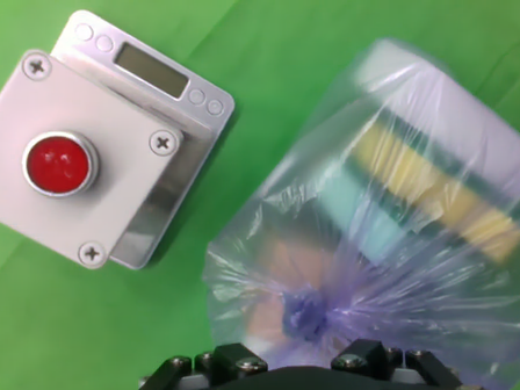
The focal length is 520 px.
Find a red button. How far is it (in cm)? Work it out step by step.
Position in the image: (58, 161)
Edges: (26, 164), (89, 164)
Size in the image = 89 − 26 = 63 px
Actual size ≈ 2.5 cm
Distance = focal length × actual size / size in the image = 520 × 2.5 / 63 = 20.6 cm
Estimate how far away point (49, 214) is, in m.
0.233
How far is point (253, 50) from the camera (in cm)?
33.6
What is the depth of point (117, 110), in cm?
23.3
